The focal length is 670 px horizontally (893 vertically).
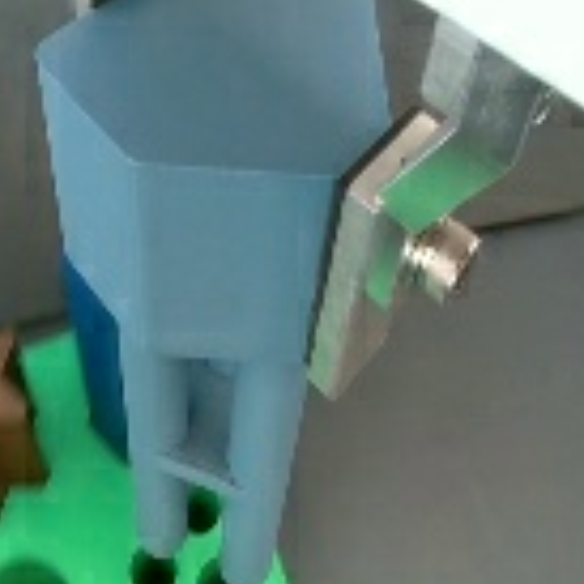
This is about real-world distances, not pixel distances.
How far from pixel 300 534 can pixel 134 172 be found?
0.892 ft

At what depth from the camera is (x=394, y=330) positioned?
437 mm

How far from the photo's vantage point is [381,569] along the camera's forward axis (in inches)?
14.28

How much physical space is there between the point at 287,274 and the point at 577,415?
339 millimetres

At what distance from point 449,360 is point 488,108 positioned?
340mm

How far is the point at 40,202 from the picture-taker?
39.1cm

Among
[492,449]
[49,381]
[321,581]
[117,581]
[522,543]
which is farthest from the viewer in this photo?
[492,449]

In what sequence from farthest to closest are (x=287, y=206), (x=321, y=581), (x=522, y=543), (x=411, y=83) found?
1. (x=411, y=83)
2. (x=522, y=543)
3. (x=321, y=581)
4. (x=287, y=206)

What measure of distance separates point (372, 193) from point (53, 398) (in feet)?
0.845

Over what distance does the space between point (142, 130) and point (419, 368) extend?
324 mm

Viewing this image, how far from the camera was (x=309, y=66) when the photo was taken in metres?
0.143

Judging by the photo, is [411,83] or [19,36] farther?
[411,83]

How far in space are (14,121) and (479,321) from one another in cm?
30.2

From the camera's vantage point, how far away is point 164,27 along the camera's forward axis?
14.4 centimetres

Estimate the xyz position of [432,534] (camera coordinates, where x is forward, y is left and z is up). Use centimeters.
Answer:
(37.6, -7.7, -10.1)

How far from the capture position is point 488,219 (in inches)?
18.63

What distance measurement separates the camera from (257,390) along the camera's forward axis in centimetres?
16.6

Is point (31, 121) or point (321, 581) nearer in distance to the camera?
point (321, 581)

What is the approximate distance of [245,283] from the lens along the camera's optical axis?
13.8cm

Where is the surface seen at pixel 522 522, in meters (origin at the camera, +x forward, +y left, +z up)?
(0.387, -0.126, -0.097)

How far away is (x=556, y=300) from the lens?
46.4 centimetres

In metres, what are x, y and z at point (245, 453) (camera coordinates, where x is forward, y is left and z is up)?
(0.181, 0.013, -0.033)

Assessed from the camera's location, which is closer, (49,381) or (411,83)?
(49,381)
